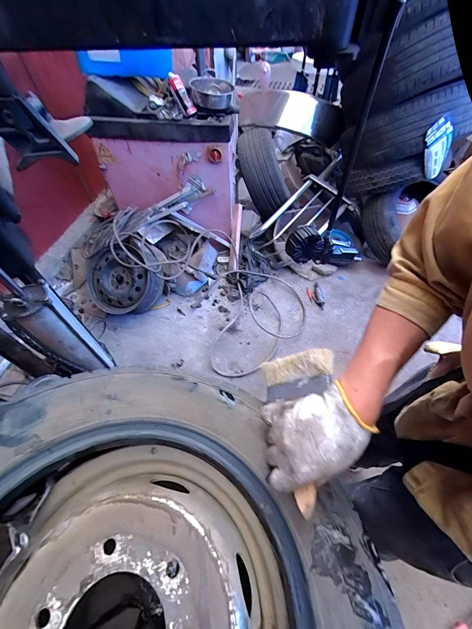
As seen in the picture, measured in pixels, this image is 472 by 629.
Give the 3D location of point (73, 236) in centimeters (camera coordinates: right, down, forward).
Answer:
(-109.5, -52.5, 181.2)

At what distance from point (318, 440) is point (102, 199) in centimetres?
217.9

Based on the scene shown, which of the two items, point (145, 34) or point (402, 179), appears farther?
point (402, 179)

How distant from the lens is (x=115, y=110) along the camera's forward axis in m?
1.20

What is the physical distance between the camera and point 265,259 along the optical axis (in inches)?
73.25

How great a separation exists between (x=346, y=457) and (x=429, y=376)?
0.31 metres

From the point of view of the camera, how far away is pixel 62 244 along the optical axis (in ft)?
5.82

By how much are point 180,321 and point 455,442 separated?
1424 mm

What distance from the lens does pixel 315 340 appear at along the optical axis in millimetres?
1590

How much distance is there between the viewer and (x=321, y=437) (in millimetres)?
305

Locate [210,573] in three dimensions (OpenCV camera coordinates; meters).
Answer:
(-0.028, 0.293, 0.304)

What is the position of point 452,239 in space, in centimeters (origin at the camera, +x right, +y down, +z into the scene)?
(22.8, -7.9, 28.3)

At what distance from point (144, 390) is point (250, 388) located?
1.10m

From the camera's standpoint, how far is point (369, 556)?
316mm

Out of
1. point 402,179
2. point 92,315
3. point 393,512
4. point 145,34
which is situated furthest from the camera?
point 92,315

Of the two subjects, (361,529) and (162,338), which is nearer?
(361,529)

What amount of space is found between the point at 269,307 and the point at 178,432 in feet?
4.43

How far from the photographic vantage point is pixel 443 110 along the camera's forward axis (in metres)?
1.22

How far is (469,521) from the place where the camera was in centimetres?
34.3

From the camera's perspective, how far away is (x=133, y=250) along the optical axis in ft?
4.95

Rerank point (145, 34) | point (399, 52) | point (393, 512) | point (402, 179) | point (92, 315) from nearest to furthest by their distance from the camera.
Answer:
point (145, 34), point (393, 512), point (399, 52), point (402, 179), point (92, 315)

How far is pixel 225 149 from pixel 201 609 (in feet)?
5.20

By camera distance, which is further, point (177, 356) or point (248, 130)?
point (248, 130)
